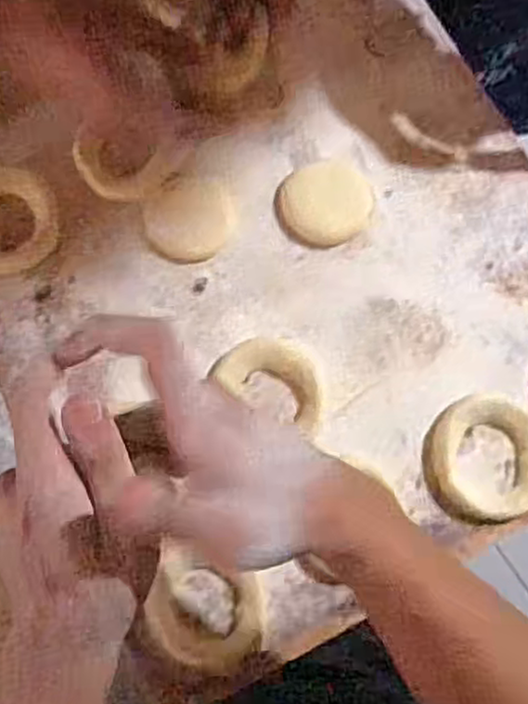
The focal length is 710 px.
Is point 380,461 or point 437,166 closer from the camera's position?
point 380,461

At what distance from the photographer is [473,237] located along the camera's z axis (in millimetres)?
543

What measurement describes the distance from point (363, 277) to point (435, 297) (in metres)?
0.053

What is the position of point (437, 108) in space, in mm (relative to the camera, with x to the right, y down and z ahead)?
(130, -186, 560)

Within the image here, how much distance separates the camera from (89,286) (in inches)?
19.62

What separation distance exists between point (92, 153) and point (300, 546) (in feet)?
1.078

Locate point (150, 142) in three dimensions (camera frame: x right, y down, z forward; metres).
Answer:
(-0.083, -0.153, 0.510)

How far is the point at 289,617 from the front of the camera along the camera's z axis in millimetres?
462

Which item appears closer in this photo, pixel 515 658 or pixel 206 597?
pixel 515 658

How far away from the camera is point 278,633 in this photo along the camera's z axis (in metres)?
0.453

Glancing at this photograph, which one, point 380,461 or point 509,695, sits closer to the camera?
point 509,695

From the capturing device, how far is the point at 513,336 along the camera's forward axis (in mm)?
533

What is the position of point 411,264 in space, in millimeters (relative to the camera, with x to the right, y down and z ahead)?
(104, -64, 531)

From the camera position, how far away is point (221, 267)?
0.518 meters

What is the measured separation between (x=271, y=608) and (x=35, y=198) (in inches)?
12.73

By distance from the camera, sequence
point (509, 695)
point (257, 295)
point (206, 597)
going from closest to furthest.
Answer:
point (509, 695) < point (206, 597) < point (257, 295)

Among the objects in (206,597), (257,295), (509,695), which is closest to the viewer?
(509,695)

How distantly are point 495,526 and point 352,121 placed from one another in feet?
1.005

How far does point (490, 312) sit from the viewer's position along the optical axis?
21.02 inches

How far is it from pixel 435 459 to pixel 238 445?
0.229m

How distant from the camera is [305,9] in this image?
552mm

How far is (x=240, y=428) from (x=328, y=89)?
1.098ft

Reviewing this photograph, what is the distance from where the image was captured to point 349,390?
507 mm
